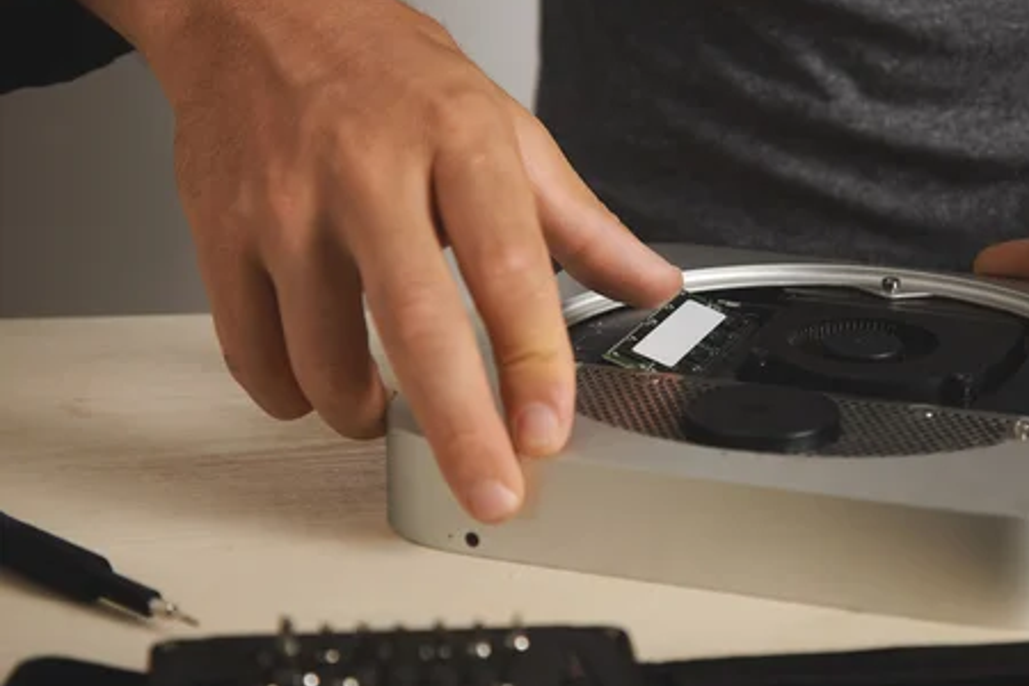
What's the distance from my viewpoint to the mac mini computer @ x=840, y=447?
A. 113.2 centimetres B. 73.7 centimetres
B
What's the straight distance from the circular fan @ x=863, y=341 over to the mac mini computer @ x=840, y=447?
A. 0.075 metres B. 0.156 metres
A
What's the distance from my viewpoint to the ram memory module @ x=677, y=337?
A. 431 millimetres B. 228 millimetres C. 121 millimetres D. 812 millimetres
D
